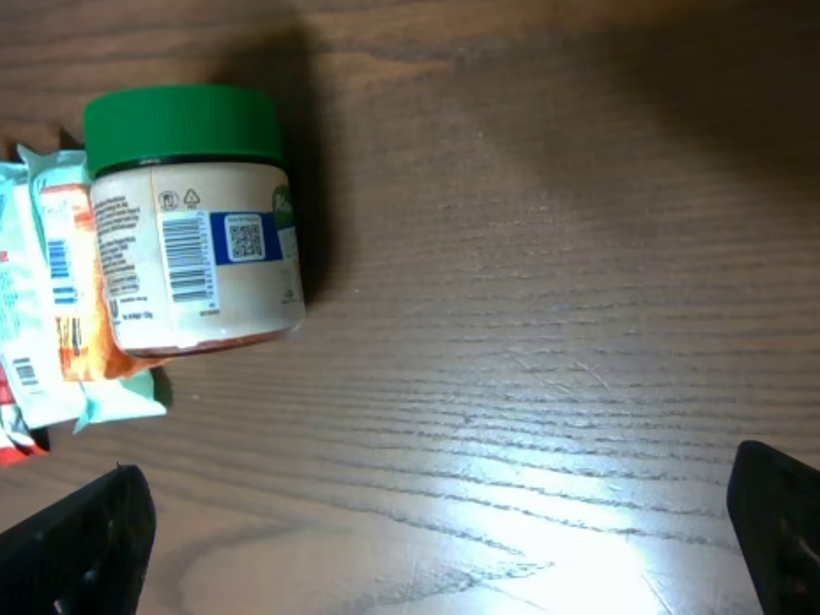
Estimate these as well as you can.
> in my own camera frame should I move up or down so I'm pointing straight at the jar seen at (189,191)
Up.
> Align with the jar seen at (189,191): left or right?
Left.
> If we only count the gripper's forward direction, how far is the jar seen at (189,191) from the fingertips? Round it.
10 cm.
